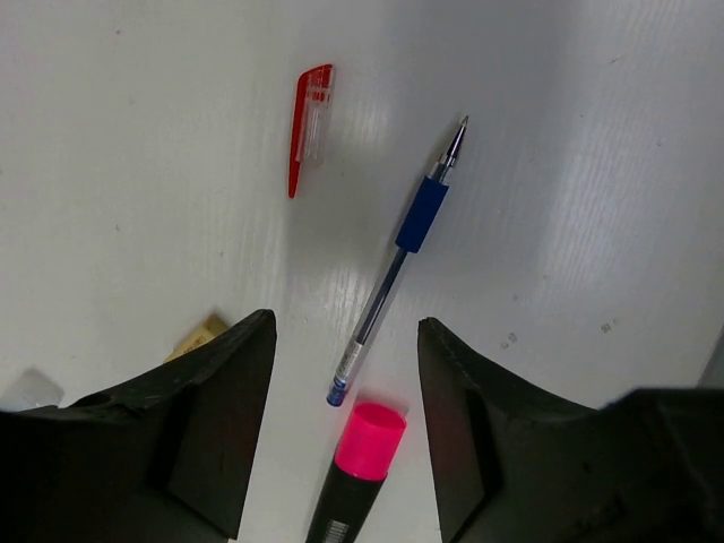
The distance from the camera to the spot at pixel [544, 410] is 72 millimetres.
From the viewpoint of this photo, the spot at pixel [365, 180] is 177 millimetres away.
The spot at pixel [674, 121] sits 158 millimetres from the camera.
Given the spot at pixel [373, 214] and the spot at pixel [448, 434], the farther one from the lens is the spot at pixel [373, 214].
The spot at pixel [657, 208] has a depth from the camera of 169 millimetres.
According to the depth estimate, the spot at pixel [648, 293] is 181 millimetres from the camera.
